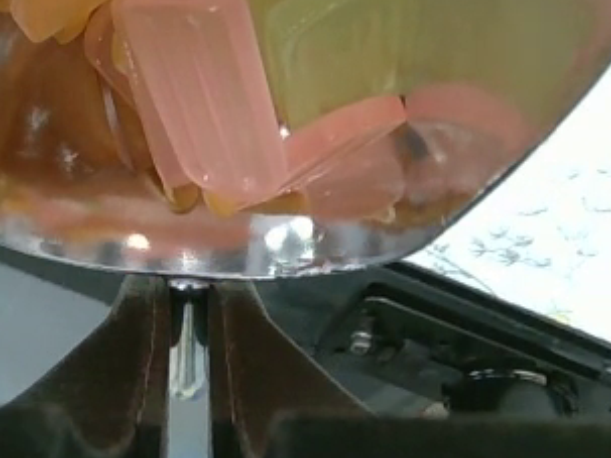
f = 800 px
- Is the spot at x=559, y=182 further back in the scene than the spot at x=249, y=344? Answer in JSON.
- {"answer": true}
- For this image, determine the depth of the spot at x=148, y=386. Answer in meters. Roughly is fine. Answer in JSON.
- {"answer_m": 0.08}
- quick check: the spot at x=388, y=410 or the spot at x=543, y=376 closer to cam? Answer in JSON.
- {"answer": "spot at x=543, y=376"}
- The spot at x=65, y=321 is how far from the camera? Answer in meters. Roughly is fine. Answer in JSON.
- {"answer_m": 0.48}
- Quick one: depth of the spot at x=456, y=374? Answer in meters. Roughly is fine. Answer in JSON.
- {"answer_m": 0.44}
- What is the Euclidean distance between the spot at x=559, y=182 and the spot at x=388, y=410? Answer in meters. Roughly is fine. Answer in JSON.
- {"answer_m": 0.20}
